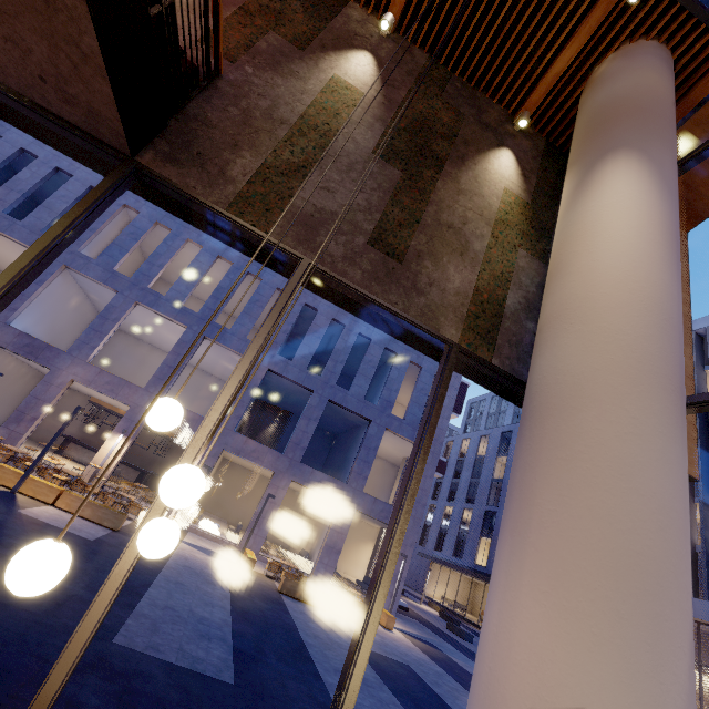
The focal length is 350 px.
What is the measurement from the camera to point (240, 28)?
4.72 metres

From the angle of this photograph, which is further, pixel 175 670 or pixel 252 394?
pixel 252 394

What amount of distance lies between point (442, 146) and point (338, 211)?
7.56ft

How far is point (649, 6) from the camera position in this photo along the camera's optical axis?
4988mm

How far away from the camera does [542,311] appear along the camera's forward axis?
378 centimetres

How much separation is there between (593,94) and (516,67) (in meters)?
1.37

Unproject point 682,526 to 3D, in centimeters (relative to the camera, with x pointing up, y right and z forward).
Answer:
(-114, 217, 234)

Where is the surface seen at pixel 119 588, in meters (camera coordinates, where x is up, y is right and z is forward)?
(-1.68, -1.69, 2.54)

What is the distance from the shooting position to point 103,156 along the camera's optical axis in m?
3.68

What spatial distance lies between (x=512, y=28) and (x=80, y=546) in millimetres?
13841

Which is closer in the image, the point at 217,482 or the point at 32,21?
the point at 32,21

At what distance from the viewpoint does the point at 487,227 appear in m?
5.07

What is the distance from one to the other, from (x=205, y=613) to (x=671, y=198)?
10.9 meters

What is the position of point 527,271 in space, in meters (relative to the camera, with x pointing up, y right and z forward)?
(1.18, 2.47, 5.05)

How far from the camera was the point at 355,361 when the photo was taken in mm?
27625

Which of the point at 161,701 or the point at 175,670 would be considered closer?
the point at 161,701

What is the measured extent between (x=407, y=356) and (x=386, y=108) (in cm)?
1951

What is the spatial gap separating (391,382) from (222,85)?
65.0 feet

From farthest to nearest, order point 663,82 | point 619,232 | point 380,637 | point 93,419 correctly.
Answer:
1. point 93,419
2. point 380,637
3. point 663,82
4. point 619,232

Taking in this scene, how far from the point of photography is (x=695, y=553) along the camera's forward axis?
22031 millimetres

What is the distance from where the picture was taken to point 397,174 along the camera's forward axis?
4.81 m

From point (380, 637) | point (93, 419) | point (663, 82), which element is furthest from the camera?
point (93, 419)

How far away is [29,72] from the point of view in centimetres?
318
